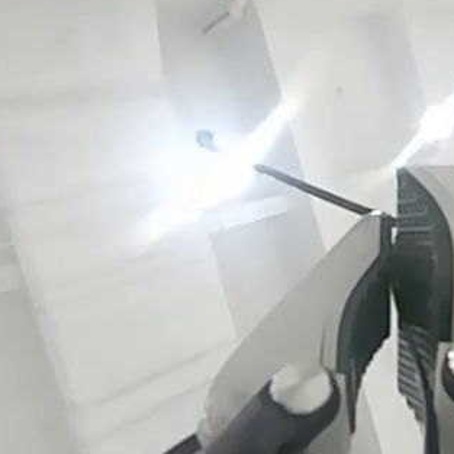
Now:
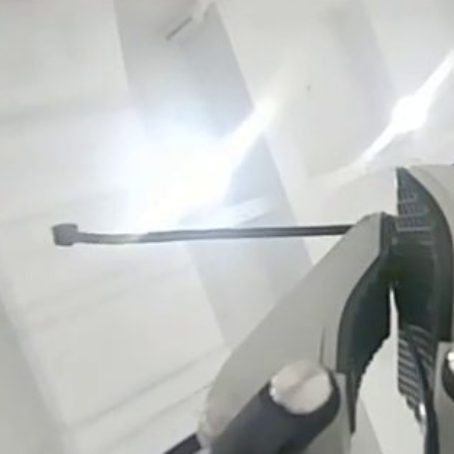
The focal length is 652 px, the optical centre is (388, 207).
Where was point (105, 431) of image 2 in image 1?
[113, 414]
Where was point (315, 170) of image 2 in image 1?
[340, 172]
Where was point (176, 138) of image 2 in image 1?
[205, 130]
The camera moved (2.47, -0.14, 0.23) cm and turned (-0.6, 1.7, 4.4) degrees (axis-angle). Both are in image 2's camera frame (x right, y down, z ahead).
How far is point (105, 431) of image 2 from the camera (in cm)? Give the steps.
Same point in image 1: (113, 414)
Lens distortion: small
Corrected for the turn = (113, 414) rotated by (0.6, -1.7, -4.4) degrees = (108, 430)
Shift in x = 108 - 105 = 3 px, too small to triangulate
Depth by eye ~ 570.7 cm
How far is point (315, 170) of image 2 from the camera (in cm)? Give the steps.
Same point in image 1: (340, 172)
Lens distortion: small
Corrected for the turn = (340, 172) rotated by (0.6, -1.7, -4.4) degrees = (318, 170)
Shift in x = 318 - 315 = 3 px, too small to triangulate
Depth by eye ~ 702.0 cm
